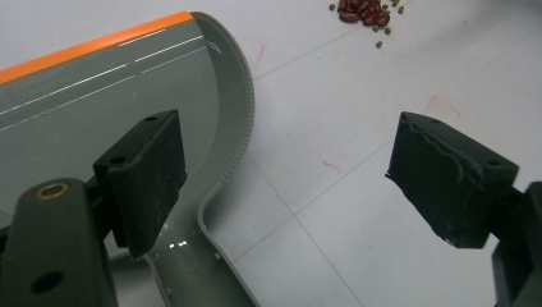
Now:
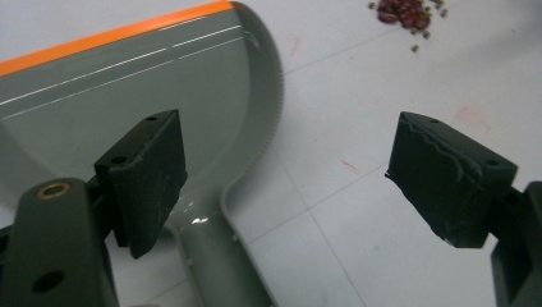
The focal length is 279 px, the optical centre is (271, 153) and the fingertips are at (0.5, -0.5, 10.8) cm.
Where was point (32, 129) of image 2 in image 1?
out of view
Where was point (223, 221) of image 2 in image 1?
[203, 240]
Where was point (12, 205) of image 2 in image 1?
out of view
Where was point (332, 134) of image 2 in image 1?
[309, 136]
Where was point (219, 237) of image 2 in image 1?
[199, 258]
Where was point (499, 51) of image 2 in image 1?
[456, 41]
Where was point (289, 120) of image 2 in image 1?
[263, 126]
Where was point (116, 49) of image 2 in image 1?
[74, 68]
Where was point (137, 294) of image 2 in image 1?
out of view
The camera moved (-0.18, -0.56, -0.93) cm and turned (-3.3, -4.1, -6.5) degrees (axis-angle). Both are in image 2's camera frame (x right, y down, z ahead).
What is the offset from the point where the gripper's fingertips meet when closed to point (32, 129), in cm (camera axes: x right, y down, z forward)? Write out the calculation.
Same point in image 1: out of view, so can't triangulate
Depth by eye ≈ 16.6 cm
Right of the camera ≈ -14.4 cm
Down from the camera ≈ -1.4 cm
Offset = (right, down, depth) - fingertips = (-14.4, -1.4, 16.6) - (0.5, -0.5, 10.8) = (-14.9, -0.9, 5.8) cm
Would closing now pinch that exact spot? no
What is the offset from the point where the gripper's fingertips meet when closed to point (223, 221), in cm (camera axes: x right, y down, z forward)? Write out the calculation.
Same point in image 1: (203, 240)
Lens distortion: small
With the camera's turn undone = (203, 240) rotated by (3.3, 4.1, 6.5) degrees = (216, 215)
Shift in x = 216 - 223 = -7 px, too small to triangulate
Depth by eye ≈ 16.1 cm
Right of the camera = (x - centre x) · depth / focal length = (223 - 271) · 16.1 / 279 = -2.8 cm
Down from the camera = (y - centre y) · depth / focal length = (221 - 153) · 16.1 / 279 = 3.9 cm
Offset = (right, down, depth) - fingertips = (-2.8, 3.9, 16.1) - (0.5, -0.5, 10.8) = (-3.3, 4.4, 5.3) cm
Would closing now pinch that exact spot? no
